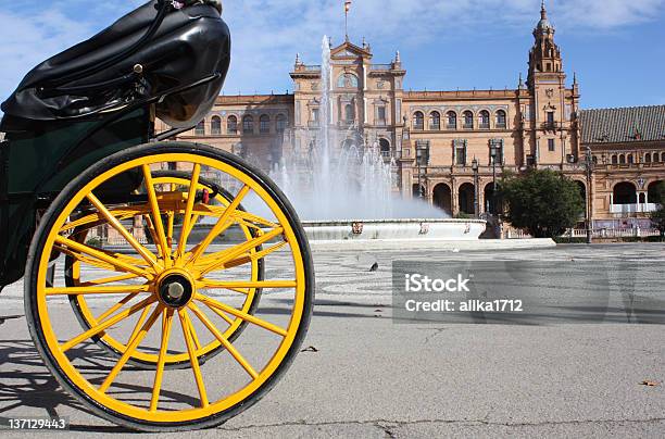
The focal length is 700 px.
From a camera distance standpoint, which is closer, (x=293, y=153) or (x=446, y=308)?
(x=446, y=308)

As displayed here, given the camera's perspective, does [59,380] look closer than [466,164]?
Yes

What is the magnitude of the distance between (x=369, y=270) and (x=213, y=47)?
33.9ft

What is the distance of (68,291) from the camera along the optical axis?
2682 millimetres

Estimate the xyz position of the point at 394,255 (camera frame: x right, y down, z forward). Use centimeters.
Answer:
(179, 104, 2012)

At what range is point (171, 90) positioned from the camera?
290cm

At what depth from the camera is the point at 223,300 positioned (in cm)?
799

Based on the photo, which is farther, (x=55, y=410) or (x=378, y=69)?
(x=378, y=69)

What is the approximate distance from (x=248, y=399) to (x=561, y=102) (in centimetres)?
7829

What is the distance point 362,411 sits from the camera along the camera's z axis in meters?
3.09

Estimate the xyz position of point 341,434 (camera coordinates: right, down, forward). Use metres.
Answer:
(0.04, 0.84, 2.77)

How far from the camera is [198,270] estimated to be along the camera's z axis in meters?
2.82

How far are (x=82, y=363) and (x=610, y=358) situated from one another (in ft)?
10.5

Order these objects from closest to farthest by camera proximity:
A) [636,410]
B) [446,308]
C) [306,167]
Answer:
[636,410], [446,308], [306,167]

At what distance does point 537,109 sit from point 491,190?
33.2 ft

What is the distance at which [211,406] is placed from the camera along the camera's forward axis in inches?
107

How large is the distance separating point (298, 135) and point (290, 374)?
68.5 meters

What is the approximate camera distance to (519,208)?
51.6m

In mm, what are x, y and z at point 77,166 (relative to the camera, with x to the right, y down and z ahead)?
(-1036, -214, 2861)

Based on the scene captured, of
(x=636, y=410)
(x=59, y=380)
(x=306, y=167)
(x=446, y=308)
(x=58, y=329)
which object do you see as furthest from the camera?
(x=306, y=167)

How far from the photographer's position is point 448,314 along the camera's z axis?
6.51m

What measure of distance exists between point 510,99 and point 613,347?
3012 inches

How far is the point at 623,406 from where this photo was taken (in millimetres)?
3117
